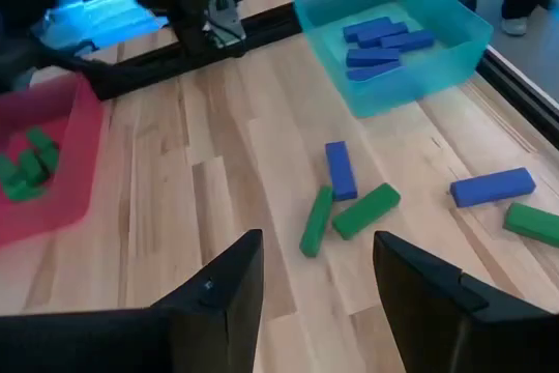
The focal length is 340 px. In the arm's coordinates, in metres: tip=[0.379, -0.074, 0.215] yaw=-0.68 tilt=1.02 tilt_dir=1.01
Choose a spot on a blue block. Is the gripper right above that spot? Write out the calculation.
Blue block: pixel (505, 184)
Going straight down, the gripper lands at: (361, 363)
Gap right in the picture ≈ 0.162 m
Gap up in the picture ≈ 0.151 m
Picture right, in the arm's axes = (cos(yaw), sin(yaw)) = (cos(-0.68), sin(-0.68)) = (0.778, -0.629)
Picture up, in the arm's axes = (-sin(yaw), cos(yaw)) = (0.629, 0.778)
Move = gap right × picture right + gap up × picture up = 0.162 × (0.778, -0.629) + 0.151 × (0.629, 0.778) = (0.221, 0.016) m
Goal = tip + move = (0.379, -0.074) + (0.221, 0.016) = (0.600, -0.058) m
Distance to move = √(0.221² + 0.016²) = 0.222 m
Lined up (within 0.02 m)? 0.222 ≥ 0.02, so no
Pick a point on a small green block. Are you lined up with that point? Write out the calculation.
Small green block: pixel (319, 216)
Going straight down, the gripper lands at: (361, 363)
Gap right in the picture ≈ -0.028 m
Gap up in the picture ≈ 0.138 m
Picture right, in the arm's axes = (cos(yaw), sin(yaw)) = (cos(-0.68), sin(-0.68)) = (0.778, -0.629)
Picture up, in the arm's axes = (-sin(yaw), cos(yaw)) = (0.629, 0.778)
Move = gap right × picture right + gap up × picture up = -0.028 × (0.778, -0.629) + 0.138 × (0.629, 0.778) = (0.065, 0.125) m
Goal = tip + move = (0.379, -0.074) + (0.065, 0.125) = (0.444, 0.051) m
Distance to move = √(0.065² + 0.125²) = 0.141 m
Lined up (within 0.02 m)? 0.141 ≥ 0.02, so no
